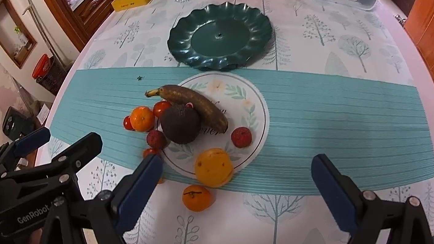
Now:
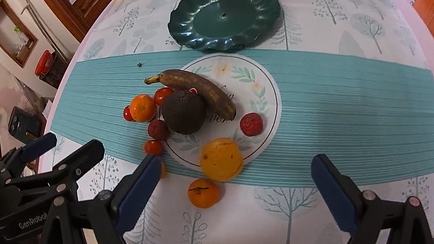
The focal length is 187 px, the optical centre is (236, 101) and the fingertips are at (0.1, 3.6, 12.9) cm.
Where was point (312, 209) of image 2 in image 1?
[297, 214]
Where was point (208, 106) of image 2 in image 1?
[203, 119]
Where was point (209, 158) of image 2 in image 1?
[203, 165]
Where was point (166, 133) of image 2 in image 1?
[163, 143]
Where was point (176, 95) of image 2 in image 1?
[174, 109]
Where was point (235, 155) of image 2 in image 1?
[226, 163]
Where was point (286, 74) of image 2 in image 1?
[275, 92]
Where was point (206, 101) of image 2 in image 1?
[201, 115]
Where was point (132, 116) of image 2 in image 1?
[132, 125]
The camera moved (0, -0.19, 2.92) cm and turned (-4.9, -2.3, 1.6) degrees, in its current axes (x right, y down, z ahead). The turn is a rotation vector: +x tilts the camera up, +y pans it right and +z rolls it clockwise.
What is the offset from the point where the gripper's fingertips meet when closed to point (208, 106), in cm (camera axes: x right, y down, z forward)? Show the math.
In image 1: (203, 119)
Lens distortion: small
Corrected for the turn = (203, 119) rotated by (4.9, 2.3, -1.6) degrees = (211, 104)
Disparity in x = 211 − 208 = 3 px, too small to triangulate
Depth by eye ≈ 26.2 cm
Right of the camera = (x − centre x) × depth / focal length = (208 − 236) × 26.2 / 187 = -3.9 cm
Down from the camera = (y − centre y) × depth / focal length = (106 − 101) × 26.2 / 187 = 0.7 cm
From the fingertips = (right, down, depth) − fingertips = (-3.9, 0.7, 26.2) − (0.1, 3.6, 12.9) = (-4.0, -2.9, 13.3) cm
Would closing now pinch that exact spot? no
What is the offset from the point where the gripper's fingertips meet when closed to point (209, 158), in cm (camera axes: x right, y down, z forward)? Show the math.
In image 1: (203, 165)
Lens distortion: too large to triangulate
Depth by eye ≈ 21.3 cm
Right of the camera ≈ -3.2 cm
Down from the camera ≈ 6.7 cm
From the fingertips = (right, down, depth) − fingertips = (-3.2, 6.7, 21.3) − (0.1, 3.6, 12.9) = (-3.3, 3.1, 8.4) cm
Would closing now pinch that exact spot? no
